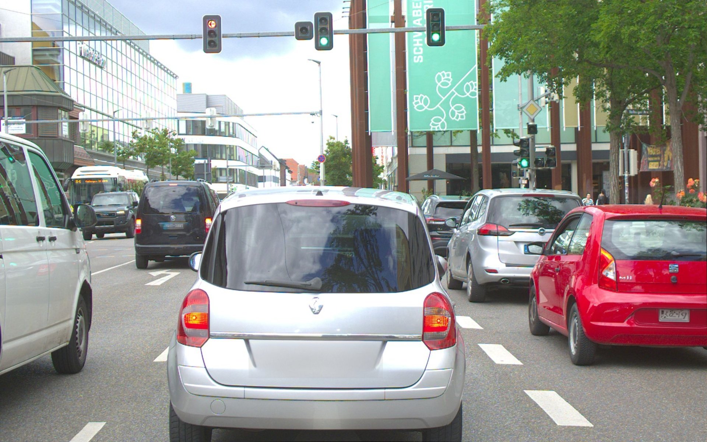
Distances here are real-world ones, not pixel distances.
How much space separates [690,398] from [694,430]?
1.42 m

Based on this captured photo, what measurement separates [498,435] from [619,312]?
3233 millimetres

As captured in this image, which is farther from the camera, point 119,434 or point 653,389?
point 653,389

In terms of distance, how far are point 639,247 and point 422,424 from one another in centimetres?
504

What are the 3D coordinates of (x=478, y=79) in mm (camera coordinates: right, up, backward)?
(6555, 7017, -64820)

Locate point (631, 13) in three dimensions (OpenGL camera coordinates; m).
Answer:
(4.94, 3.55, -22.19)

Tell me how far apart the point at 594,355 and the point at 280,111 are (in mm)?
54780

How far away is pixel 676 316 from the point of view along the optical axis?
11.0 m

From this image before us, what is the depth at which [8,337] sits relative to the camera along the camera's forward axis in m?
7.98

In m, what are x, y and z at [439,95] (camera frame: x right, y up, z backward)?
(4.51, 6.20, -64.80)

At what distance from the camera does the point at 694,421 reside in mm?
8759

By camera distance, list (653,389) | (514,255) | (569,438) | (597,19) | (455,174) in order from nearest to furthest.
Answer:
(569,438) < (653,389) < (514,255) < (597,19) < (455,174)

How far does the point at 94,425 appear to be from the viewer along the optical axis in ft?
27.3

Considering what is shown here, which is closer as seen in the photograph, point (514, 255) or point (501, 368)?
point (501, 368)

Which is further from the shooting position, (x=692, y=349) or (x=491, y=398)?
(x=692, y=349)

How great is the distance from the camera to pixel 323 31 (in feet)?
113

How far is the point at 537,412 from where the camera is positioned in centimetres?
900

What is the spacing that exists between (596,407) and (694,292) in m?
2.12

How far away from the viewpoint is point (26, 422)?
27.5ft

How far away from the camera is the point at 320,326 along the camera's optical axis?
6821 millimetres

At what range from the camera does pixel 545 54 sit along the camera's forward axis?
2581 centimetres

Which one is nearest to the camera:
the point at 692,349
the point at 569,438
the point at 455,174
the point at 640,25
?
the point at 569,438

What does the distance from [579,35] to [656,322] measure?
13.6 m
